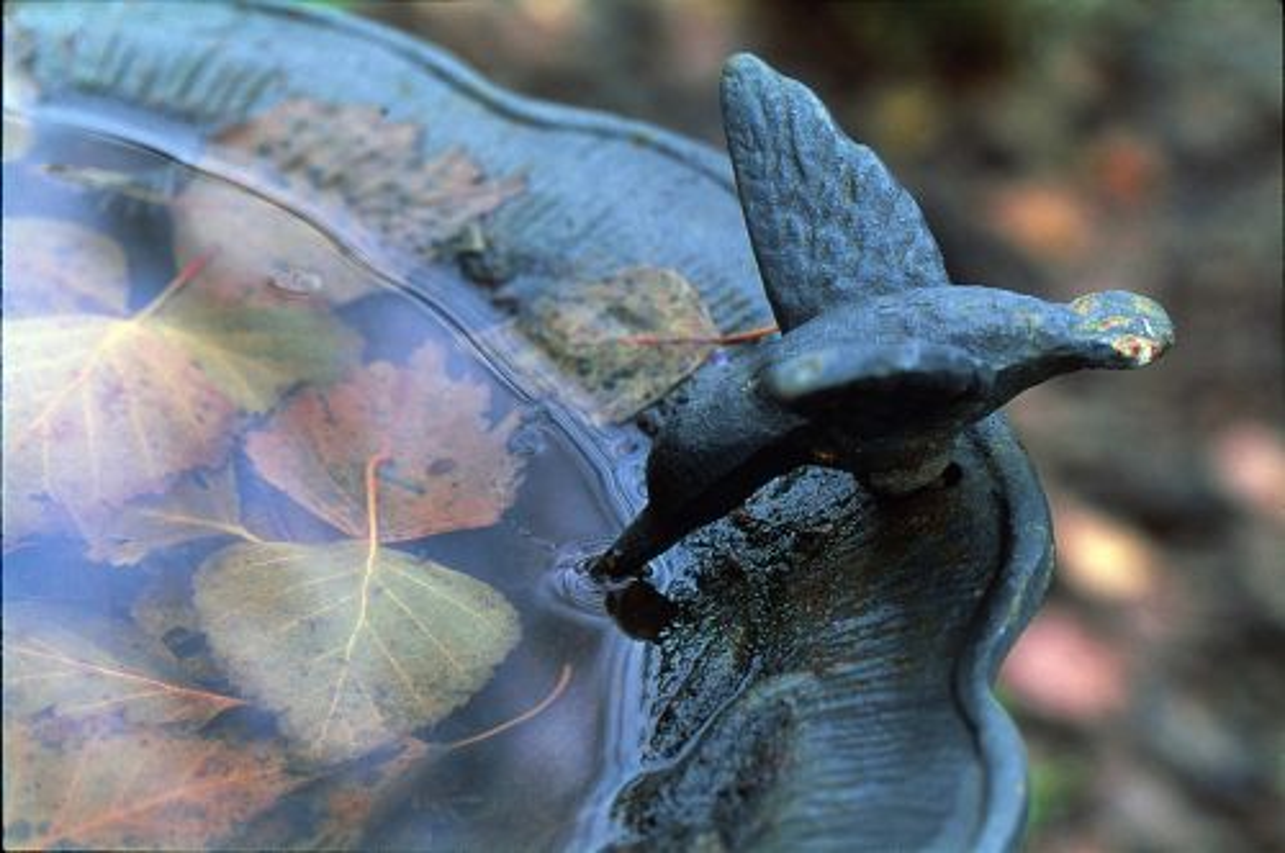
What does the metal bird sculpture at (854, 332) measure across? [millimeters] I'd put it at 98 mm.
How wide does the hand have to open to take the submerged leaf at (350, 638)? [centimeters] It measures about 5.2 cm.
